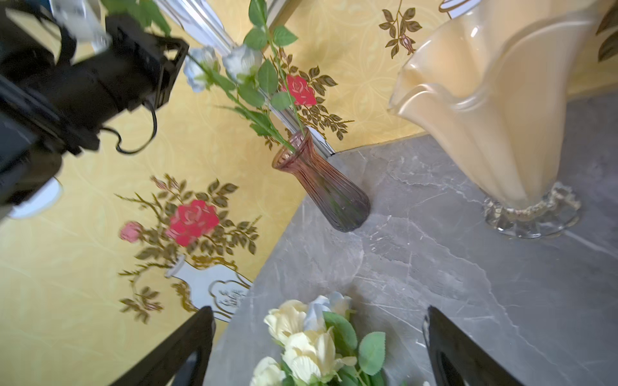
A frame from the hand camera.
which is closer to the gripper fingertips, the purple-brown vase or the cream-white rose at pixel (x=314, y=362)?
the cream-white rose

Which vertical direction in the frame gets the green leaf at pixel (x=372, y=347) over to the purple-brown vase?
up

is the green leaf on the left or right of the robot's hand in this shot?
right

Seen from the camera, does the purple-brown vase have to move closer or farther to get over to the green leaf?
closer

